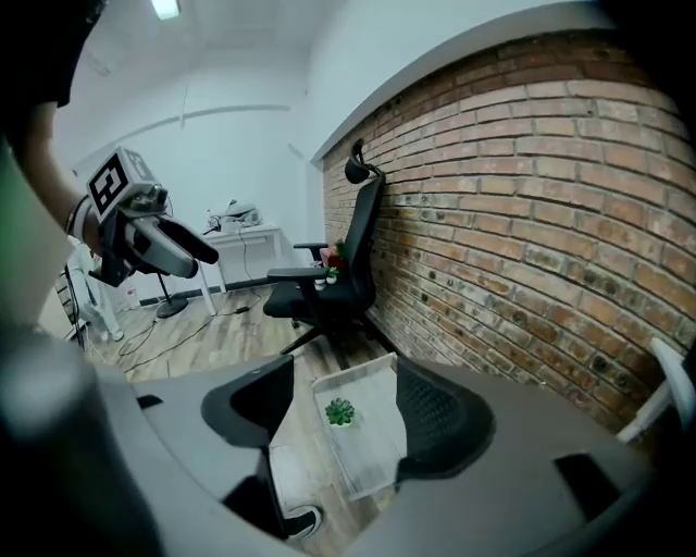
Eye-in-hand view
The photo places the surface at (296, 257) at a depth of 2.0 m.
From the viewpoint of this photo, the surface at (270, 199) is 1.7 m away.
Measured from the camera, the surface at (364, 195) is 0.8 m away.
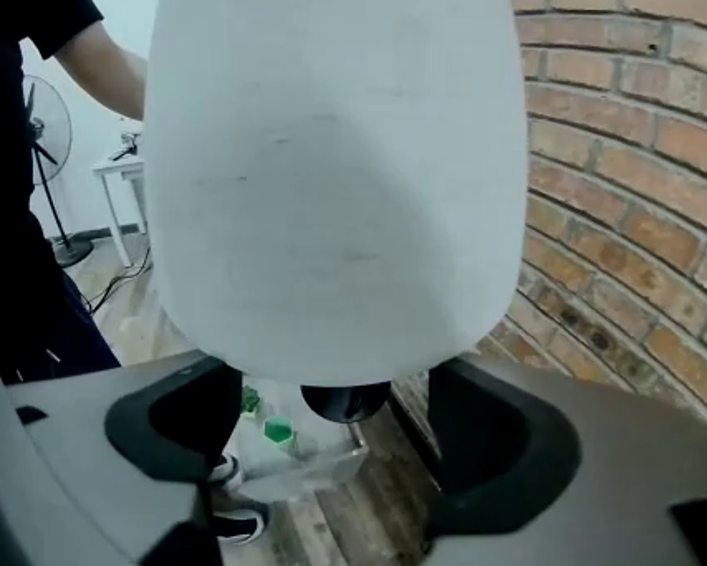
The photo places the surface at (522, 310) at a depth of 0.4 m.
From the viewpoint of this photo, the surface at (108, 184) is 1.5 m away.
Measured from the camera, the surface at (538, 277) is 0.4 m away.
